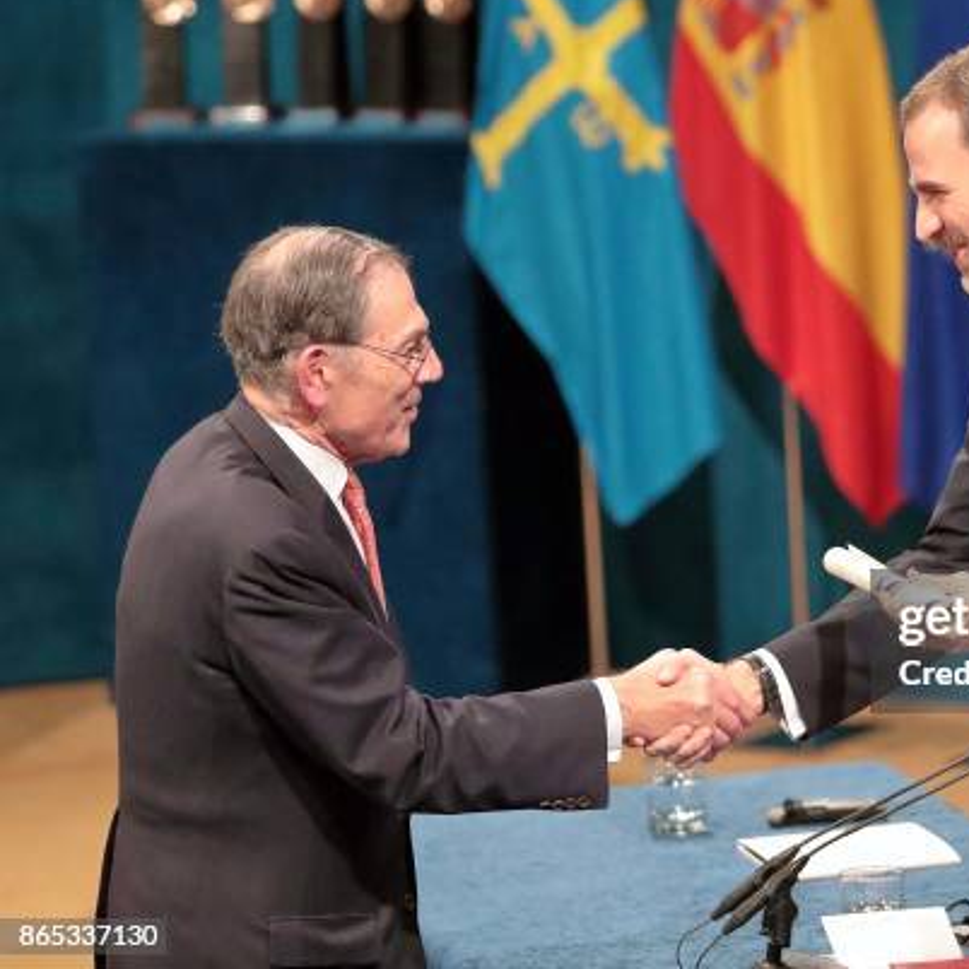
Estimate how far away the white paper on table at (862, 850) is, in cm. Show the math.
Edge pixels: (751, 861), (947, 841)
Actual size across the view ≈ 29.9 cm
Size in the image = √((947 - 751)² + (861 - 841)²) = 197 px
Focal length ≈ 4270 px
Depth = focal length × actual size / size in the image = 4270 × 29.9 / 197 = 648.1 cm
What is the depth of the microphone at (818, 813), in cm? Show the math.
Edge pixels: (767, 814), (869, 805)
Actual size across the view ≈ 17.4 cm
Size in the image = √((869 - 767)² + (814 - 805)²) = 102 px
Depth = focal length × actual size / size in the image = 4270 × 17.4 / 102 = 728.4 cm
